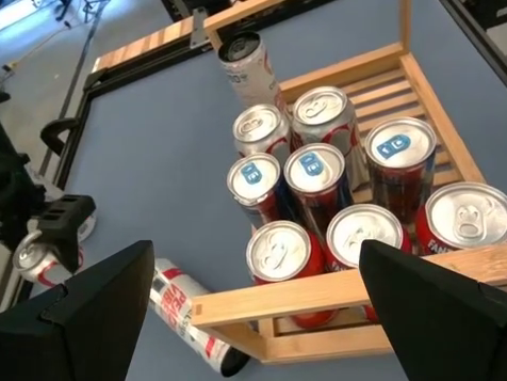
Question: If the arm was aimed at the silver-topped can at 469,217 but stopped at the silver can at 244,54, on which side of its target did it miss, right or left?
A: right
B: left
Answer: B

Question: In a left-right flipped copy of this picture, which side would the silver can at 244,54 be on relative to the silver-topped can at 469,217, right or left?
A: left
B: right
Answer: B

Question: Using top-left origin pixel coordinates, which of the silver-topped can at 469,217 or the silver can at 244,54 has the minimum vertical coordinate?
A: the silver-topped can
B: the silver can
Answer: B

